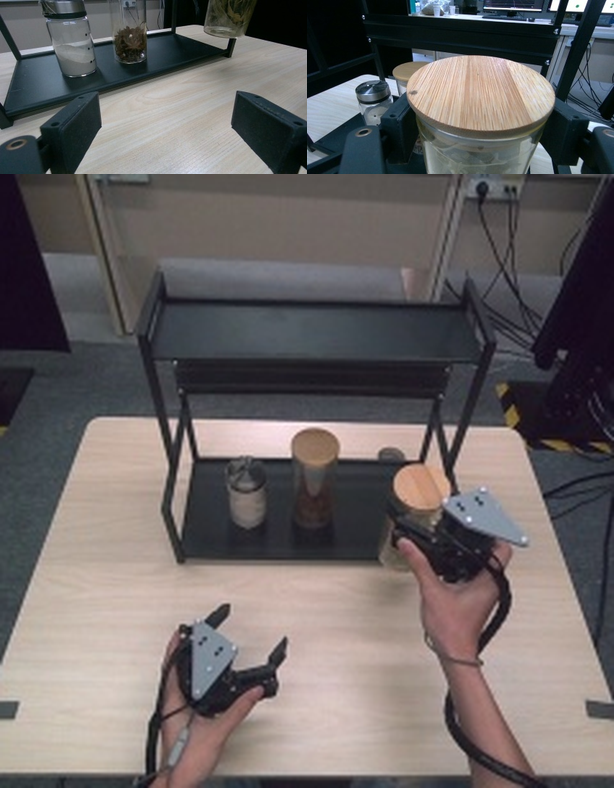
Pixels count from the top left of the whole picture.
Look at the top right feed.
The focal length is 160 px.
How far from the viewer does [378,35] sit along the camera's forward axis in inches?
14.03

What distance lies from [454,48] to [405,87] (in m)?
0.14

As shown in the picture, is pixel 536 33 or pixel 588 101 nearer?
pixel 536 33

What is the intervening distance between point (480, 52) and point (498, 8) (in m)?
1.56

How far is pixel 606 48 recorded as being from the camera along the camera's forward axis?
3.925 ft

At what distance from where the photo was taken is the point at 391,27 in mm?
336

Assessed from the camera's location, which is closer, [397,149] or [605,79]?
[397,149]

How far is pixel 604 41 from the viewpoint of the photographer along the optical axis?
118.2cm

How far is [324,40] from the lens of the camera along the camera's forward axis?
951 millimetres

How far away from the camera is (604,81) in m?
1.30

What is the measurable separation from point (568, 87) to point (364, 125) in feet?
1.26

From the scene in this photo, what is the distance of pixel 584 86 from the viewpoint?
1.72 m

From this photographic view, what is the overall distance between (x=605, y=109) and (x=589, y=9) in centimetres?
129.6

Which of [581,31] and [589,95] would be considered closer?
[581,31]

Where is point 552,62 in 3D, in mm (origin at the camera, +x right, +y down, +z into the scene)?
(819, -220, 1379)

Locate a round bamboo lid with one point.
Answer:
(480, 90)

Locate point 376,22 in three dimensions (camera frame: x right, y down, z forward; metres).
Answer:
(-0.184, -0.142, 0.343)

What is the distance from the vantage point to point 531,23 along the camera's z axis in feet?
0.81
